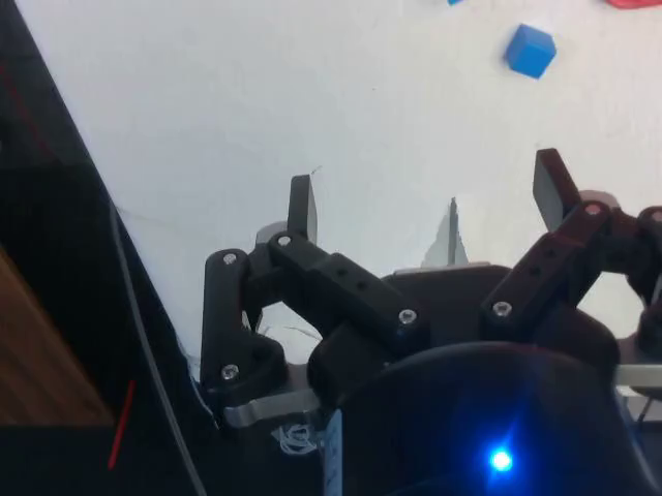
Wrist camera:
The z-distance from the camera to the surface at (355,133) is 63.5cm.
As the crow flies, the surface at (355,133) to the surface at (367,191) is 8.0cm.
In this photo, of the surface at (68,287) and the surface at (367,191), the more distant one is the surface at (68,287).
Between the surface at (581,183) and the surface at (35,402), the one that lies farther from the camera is the surface at (35,402).
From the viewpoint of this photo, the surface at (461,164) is 66.1cm away.
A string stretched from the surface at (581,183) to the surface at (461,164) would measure 13.2cm.
